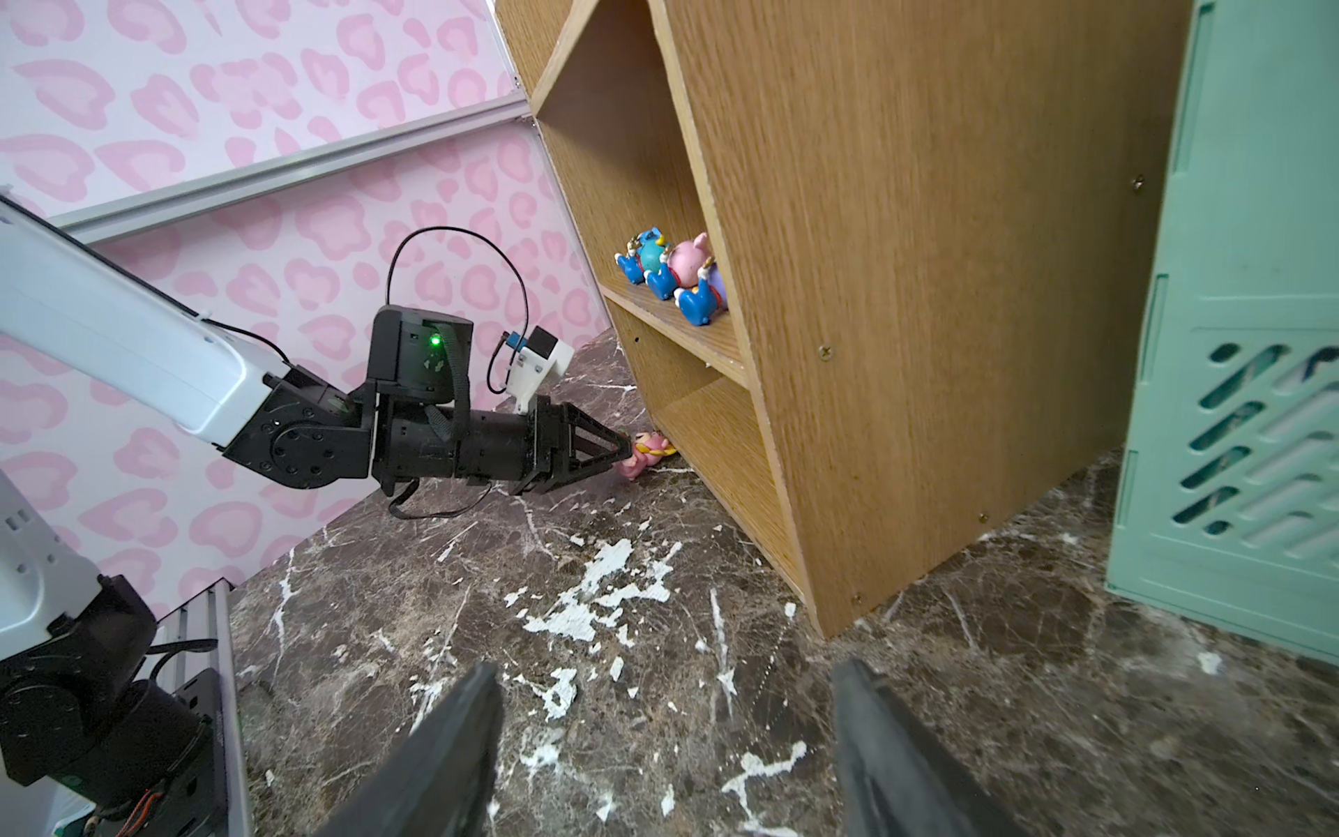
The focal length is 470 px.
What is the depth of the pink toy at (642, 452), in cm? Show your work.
Physical size ≈ 5.9 cm
Opposite edges: (616, 469), (665, 438)
Apparent size = √((665 − 616)² + (469 − 438)²) = 58 px
Distance = focal length × physical size ÷ apparent size = 470 × 5.9 ÷ 58 = 47.8 cm
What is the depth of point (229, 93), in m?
0.57
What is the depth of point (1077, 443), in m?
0.31
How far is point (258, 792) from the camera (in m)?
0.33
